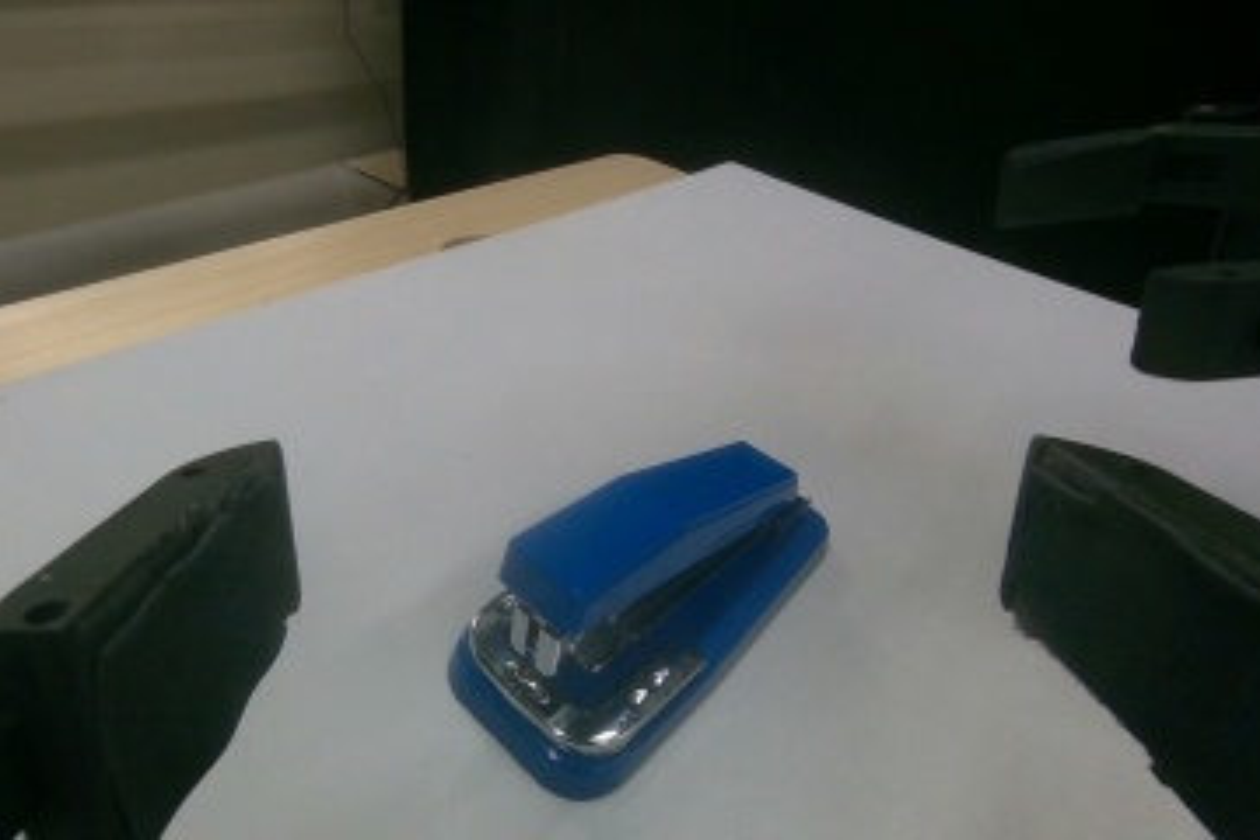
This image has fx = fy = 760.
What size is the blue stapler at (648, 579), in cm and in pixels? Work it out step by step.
Real span ≈ 11.4 cm
Opposite edges: (493, 734), (768, 460)
Apparent span = √((768 - 493)² + (734 - 460)²) = 388 px
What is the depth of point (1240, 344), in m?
0.155
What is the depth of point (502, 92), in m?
1.255
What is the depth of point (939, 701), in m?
0.221
